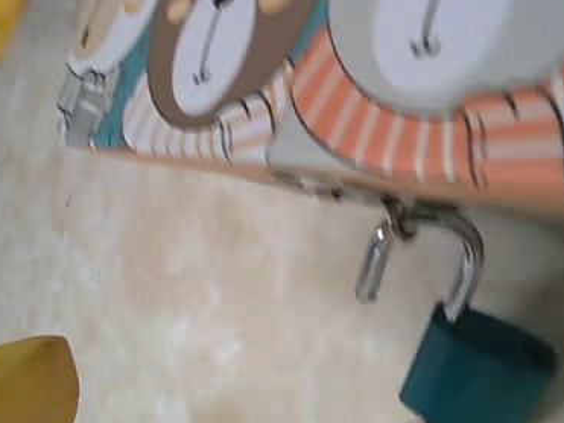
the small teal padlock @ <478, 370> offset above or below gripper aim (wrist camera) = Down by 0.6in.
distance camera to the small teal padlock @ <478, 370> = 4.4in.
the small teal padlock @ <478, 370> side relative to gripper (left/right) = Right.
